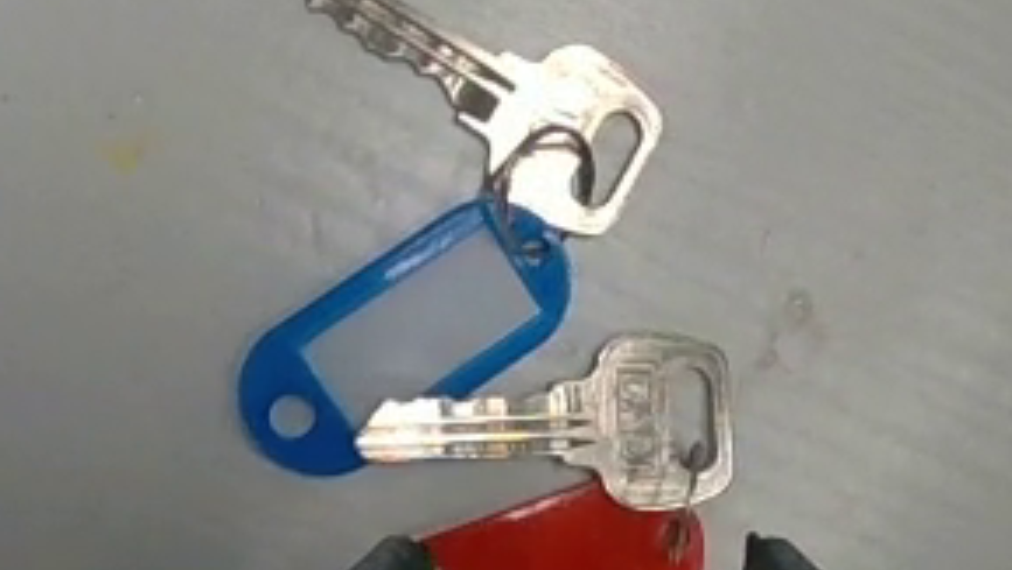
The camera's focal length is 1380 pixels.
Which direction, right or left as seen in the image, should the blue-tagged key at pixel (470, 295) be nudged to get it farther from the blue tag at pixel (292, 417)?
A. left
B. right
B
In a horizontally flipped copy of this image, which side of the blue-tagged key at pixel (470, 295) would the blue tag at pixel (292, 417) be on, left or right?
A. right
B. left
A
